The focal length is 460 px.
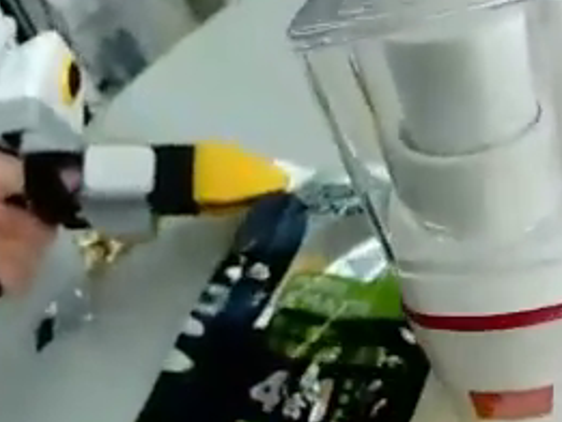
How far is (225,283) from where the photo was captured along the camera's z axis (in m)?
0.203

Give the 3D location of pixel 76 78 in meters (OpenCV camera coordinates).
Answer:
(-0.114, -0.071, 0.225)

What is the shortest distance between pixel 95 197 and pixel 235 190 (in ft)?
0.205

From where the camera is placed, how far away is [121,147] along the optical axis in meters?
0.191

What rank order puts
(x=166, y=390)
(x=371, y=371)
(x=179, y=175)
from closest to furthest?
(x=371, y=371) → (x=166, y=390) → (x=179, y=175)

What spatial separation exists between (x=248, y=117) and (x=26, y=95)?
17.9 centimetres

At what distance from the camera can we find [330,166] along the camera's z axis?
0.237 metres

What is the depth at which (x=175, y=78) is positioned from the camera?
0.523 meters

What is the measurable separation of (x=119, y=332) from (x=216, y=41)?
0.453 m

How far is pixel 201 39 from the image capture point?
62.7 centimetres

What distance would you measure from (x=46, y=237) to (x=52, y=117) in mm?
59

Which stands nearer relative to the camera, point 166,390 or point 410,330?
point 410,330

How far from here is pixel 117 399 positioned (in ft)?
0.614

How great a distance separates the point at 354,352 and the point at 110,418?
11.7 cm

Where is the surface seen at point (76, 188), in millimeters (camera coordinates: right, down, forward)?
(-91, -10, 187)

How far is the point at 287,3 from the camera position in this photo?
58.0 cm

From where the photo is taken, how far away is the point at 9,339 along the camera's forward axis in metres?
0.278

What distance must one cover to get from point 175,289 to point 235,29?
18.02 inches

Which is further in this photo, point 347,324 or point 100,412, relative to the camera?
point 100,412

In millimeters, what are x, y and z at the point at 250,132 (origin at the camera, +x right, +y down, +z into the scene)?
(-22, -54, 313)

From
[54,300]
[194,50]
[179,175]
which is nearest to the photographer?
[179,175]

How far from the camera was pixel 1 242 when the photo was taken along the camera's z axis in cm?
19.7
